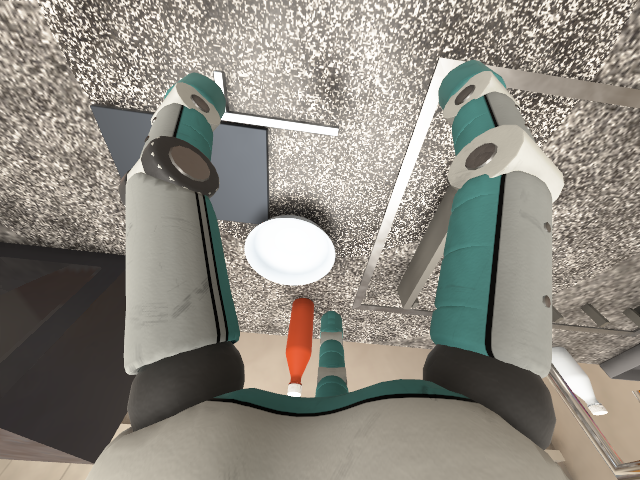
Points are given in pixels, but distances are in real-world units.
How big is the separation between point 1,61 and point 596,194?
0.96 meters

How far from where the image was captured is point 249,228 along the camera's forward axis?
48.6 centimetres

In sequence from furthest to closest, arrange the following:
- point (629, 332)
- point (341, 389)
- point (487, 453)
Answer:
point (629, 332) > point (341, 389) > point (487, 453)

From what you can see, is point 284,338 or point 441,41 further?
point 284,338

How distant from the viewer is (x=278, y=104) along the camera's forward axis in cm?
34.3

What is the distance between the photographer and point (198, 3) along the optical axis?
27.9 cm

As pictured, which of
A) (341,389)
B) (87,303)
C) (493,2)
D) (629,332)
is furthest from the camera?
(629,332)

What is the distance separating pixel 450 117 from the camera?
0.08m

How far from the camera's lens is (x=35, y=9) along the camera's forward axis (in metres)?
0.29

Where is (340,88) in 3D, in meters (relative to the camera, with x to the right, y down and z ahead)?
(0.029, -0.216, 0.329)

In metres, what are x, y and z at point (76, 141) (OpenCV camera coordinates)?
(-0.406, -0.164, 0.385)

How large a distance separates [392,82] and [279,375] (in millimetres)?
2014

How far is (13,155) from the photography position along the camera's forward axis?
403mm

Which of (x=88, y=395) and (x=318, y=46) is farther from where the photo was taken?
(x=88, y=395)

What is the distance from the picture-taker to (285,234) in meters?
0.48

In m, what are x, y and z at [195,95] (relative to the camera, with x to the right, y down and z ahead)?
(-0.042, -0.049, 0.078)

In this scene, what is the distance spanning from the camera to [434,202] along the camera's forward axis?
436 millimetres

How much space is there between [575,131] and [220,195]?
0.58 meters

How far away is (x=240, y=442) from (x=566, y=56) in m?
0.50

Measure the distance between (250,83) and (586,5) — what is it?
41.9 cm

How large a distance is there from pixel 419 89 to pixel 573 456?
259.4 cm

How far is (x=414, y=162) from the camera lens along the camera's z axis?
38.5cm

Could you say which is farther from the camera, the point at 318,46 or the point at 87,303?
the point at 87,303
